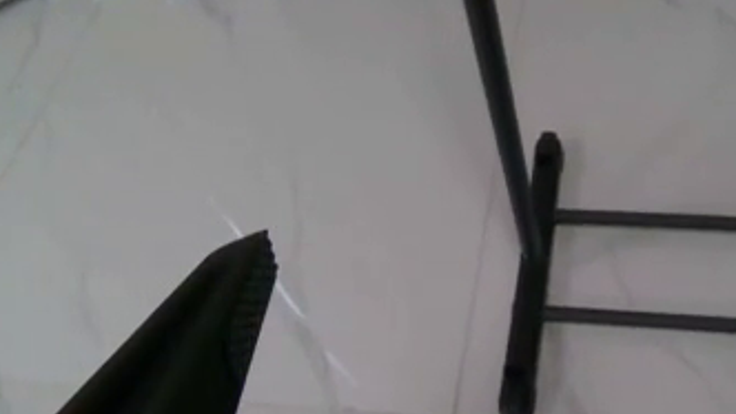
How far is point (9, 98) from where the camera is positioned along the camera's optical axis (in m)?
1.355

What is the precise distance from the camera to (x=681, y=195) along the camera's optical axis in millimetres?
893

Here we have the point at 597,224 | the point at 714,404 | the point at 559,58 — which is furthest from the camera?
the point at 559,58

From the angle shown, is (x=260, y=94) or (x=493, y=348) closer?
(x=493, y=348)

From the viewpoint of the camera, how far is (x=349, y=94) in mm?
1151

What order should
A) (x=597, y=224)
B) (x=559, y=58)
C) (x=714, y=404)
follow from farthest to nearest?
(x=559, y=58), (x=597, y=224), (x=714, y=404)

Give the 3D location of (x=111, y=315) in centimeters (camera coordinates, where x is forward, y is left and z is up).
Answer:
(104.3, 34.4, -15.1)

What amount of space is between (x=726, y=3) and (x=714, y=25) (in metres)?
0.049

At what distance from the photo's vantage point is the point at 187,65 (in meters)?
1.286

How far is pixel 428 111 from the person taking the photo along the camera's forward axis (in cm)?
108.8

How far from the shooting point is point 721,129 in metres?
0.930

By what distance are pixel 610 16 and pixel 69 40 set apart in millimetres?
941

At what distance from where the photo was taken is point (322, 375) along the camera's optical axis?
0.902 m

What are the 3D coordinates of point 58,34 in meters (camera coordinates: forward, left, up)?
(1.421, 0.540, 0.304)

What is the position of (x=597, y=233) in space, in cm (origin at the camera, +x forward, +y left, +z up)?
(89.7, -29.5, -3.3)

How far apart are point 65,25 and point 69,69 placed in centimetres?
11.7

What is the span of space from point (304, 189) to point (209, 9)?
456 millimetres

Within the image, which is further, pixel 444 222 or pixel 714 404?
pixel 444 222

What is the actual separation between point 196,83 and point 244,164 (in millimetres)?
209

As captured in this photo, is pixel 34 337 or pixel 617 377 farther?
pixel 34 337

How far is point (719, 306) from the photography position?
797 millimetres

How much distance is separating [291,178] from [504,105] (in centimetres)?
51.8

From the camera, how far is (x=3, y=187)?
1240 mm
